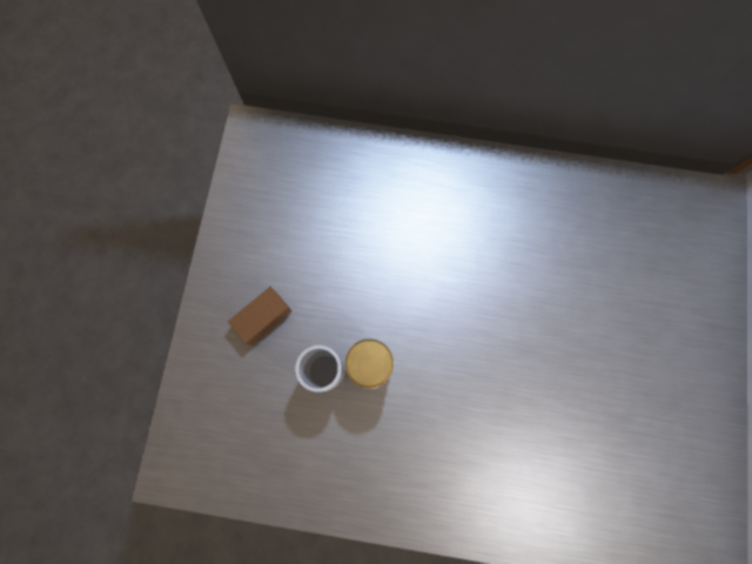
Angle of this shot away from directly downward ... 13 deg
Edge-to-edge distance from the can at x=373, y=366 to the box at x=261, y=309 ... 131 mm
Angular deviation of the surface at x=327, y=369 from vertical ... 90 deg
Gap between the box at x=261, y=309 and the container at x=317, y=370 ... 86 mm
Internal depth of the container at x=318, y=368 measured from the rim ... 104 mm
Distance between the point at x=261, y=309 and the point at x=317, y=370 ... 141 mm
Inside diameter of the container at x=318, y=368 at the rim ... 59 mm
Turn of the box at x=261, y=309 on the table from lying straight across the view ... 41 deg
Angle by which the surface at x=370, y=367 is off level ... 0 deg
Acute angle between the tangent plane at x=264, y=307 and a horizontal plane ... 0 deg
